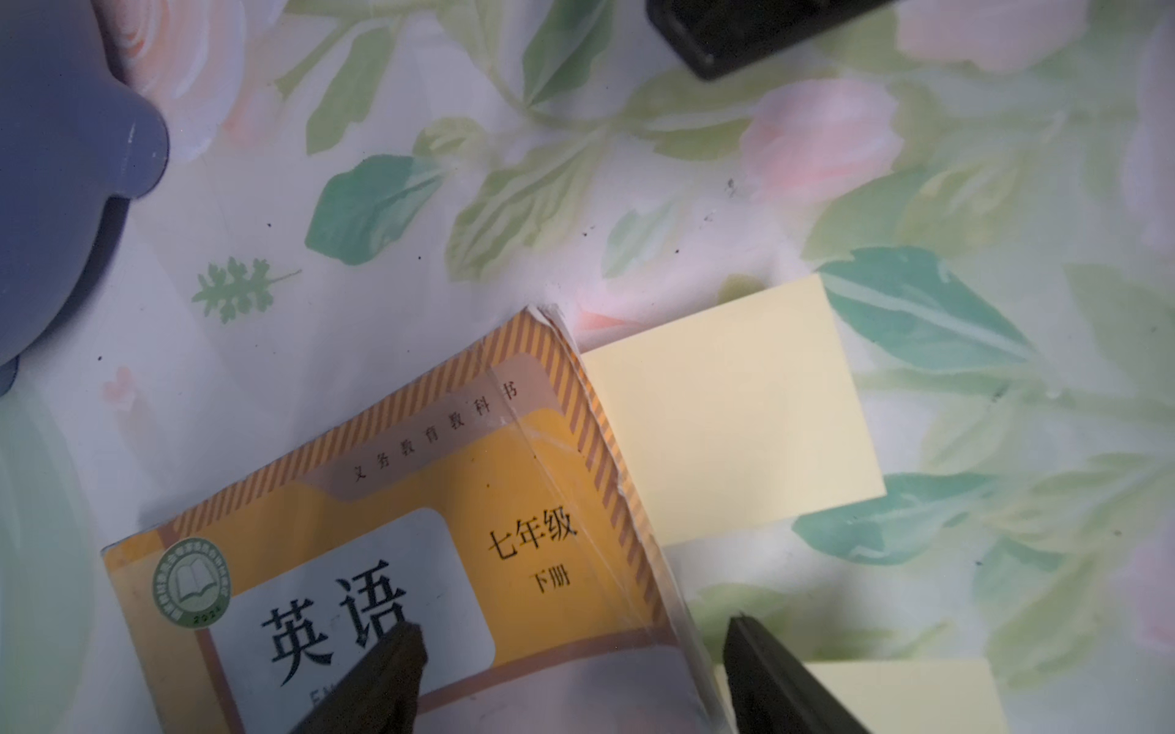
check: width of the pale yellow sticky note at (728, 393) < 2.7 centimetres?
No.
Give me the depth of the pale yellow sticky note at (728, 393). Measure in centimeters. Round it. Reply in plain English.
I'd estimate 11 centimetres.
